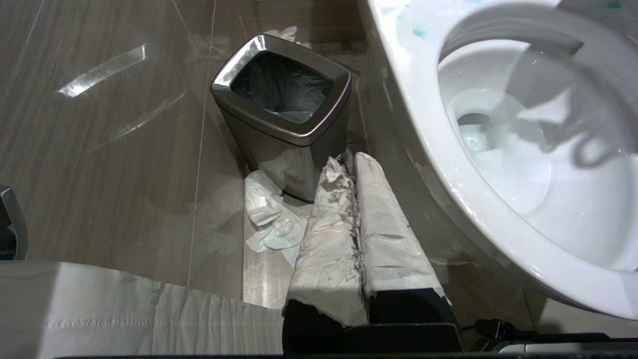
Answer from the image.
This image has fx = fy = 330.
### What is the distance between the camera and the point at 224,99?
582 mm

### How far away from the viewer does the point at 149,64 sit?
420 mm

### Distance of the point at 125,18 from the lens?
375 mm

